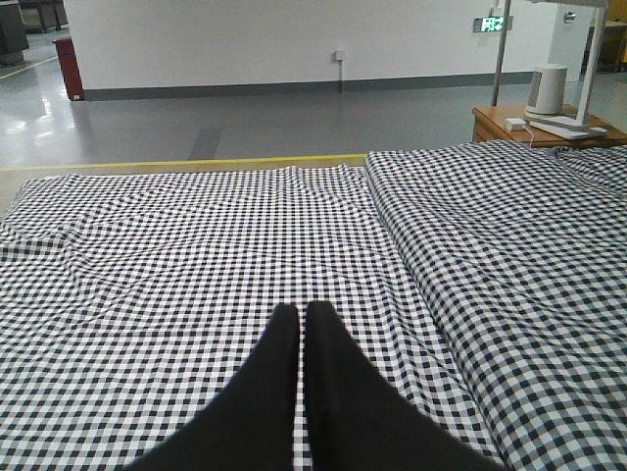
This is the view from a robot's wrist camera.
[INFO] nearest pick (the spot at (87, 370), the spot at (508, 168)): The spot at (87, 370).
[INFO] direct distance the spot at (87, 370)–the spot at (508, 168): 101.5cm.
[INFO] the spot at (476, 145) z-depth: 137.9cm.
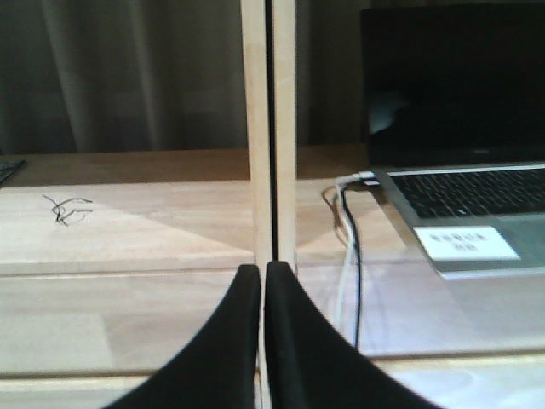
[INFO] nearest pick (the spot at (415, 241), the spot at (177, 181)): The spot at (415, 241).
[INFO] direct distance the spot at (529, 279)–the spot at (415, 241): 14.0cm.
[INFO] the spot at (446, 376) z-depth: 51.9cm.
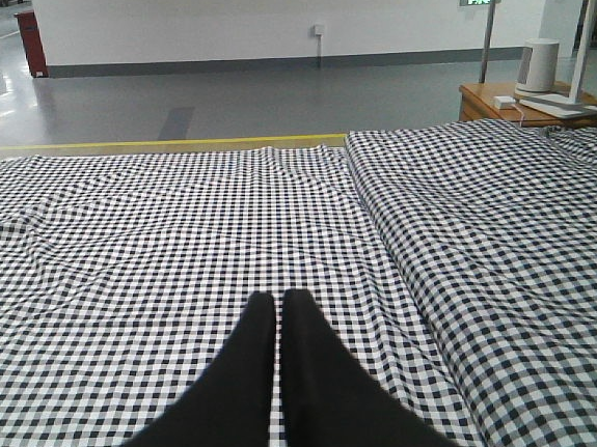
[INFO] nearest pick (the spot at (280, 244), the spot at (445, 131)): The spot at (280, 244).
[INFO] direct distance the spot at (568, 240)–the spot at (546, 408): 36.3cm.
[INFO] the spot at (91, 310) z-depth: 85.0cm.
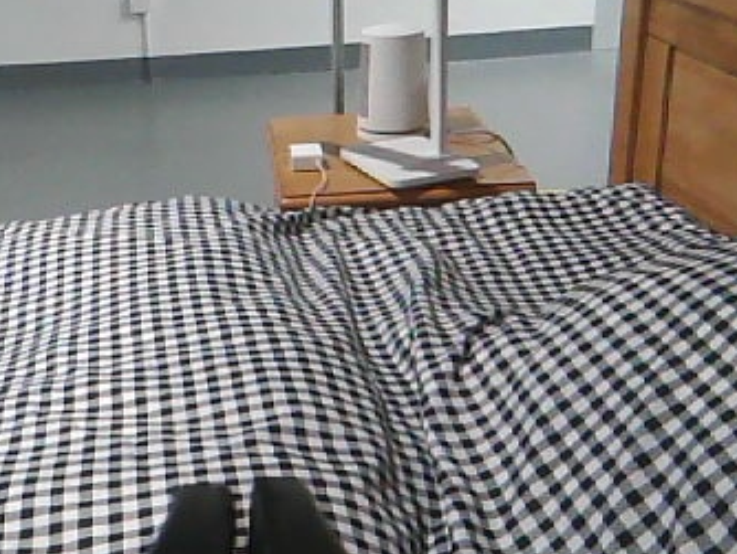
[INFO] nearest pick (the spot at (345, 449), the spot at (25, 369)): The spot at (345, 449).
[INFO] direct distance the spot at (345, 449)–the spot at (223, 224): 54.1cm.
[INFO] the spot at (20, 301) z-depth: 117.3cm.
